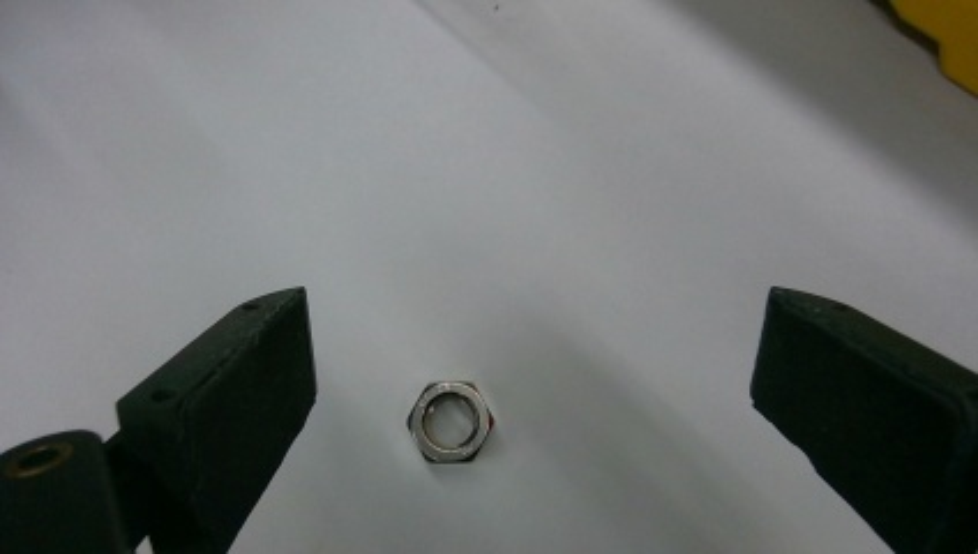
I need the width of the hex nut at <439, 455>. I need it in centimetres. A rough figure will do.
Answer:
I'd put it at 2 centimetres.
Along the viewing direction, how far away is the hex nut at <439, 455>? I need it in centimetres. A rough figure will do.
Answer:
Roughly 13 centimetres from the viewpoint.
